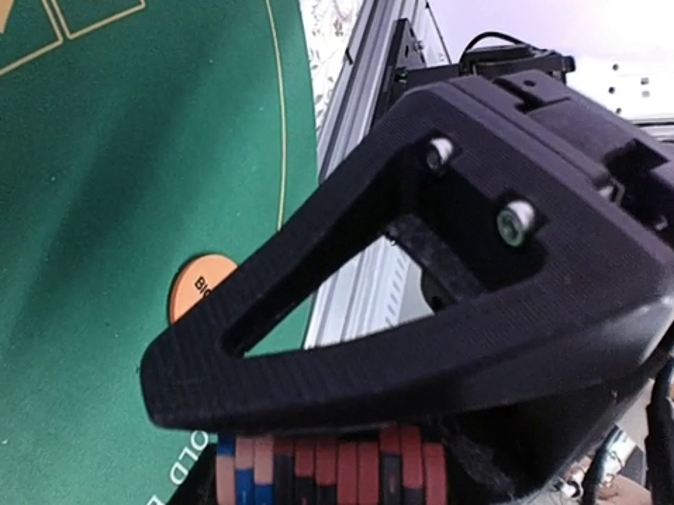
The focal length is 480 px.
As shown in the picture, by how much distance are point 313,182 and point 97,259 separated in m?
0.153

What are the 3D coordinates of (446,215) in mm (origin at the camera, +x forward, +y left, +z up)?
(88, -20, 7)

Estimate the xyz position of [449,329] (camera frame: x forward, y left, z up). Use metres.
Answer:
(0.063, -0.015, -0.010)

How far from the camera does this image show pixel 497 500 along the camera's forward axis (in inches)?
4.26

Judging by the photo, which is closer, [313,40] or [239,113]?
[239,113]

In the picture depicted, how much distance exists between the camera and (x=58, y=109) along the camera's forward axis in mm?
138

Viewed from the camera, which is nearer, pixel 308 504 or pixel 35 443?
pixel 308 504

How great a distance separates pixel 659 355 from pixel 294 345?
0.665 feet

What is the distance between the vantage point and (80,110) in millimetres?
146

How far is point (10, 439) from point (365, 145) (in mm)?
138

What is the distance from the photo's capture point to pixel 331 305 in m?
0.305

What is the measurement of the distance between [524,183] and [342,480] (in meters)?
0.054

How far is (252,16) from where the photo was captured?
0.759ft

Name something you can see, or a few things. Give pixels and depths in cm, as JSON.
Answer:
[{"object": "green mat", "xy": [48, 244], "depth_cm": 13.7}]

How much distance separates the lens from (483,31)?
1.863 feet

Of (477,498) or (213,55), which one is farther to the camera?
(213,55)

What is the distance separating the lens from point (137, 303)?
0.170m

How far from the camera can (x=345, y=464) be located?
7.1 centimetres
